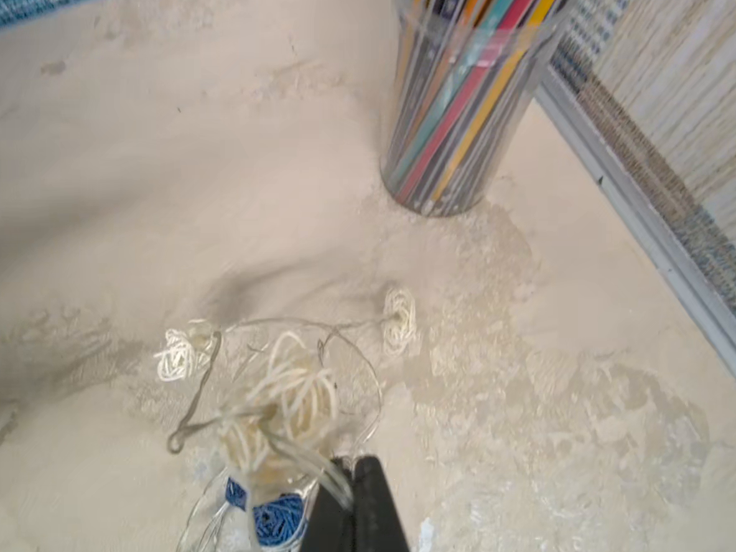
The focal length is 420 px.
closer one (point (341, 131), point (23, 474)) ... Point (23, 474).
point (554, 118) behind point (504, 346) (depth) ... 0.059 m.
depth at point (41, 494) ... 0.248 m.
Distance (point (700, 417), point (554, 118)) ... 0.219 m.
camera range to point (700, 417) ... 0.274 m.
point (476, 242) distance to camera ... 0.305 m.
